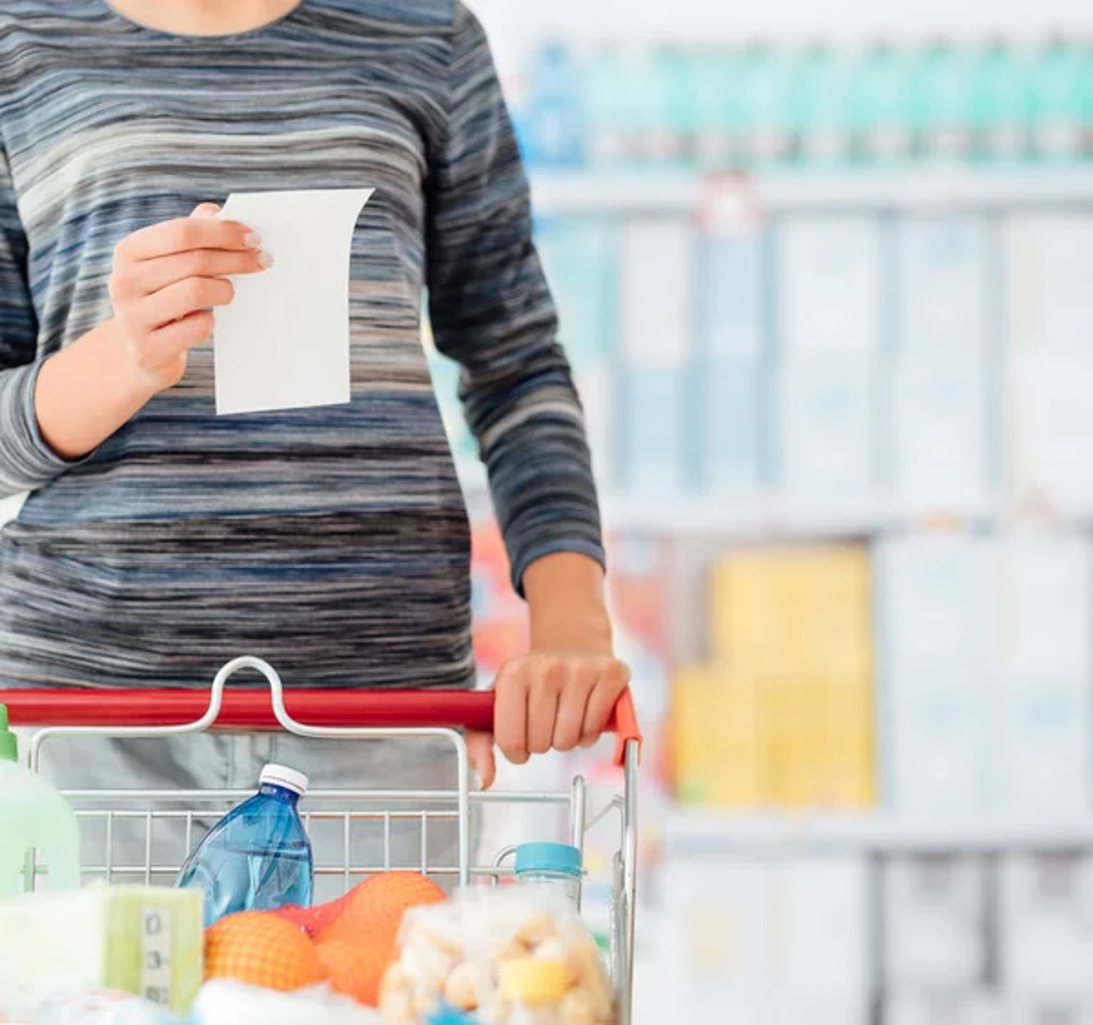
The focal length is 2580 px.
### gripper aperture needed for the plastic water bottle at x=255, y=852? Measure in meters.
For the plastic water bottle at x=255, y=852, the width is 0.070 m.

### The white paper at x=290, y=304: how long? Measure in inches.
End to end, the white paper at x=290, y=304 spans about 5.7 in.

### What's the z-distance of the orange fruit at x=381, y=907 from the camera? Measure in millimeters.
The orange fruit at x=381, y=907 has a depth from the camera of 1541 mm.

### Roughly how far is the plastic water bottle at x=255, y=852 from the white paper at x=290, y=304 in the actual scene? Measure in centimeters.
Going straight from the plastic water bottle at x=255, y=852 to the white paper at x=290, y=304 covers 35.7 cm.

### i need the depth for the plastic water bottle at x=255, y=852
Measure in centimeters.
The plastic water bottle at x=255, y=852 is at a depth of 160.6 cm.

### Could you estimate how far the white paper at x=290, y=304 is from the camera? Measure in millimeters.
Seen from the camera, the white paper at x=290, y=304 lies at a depth of 1687 mm.

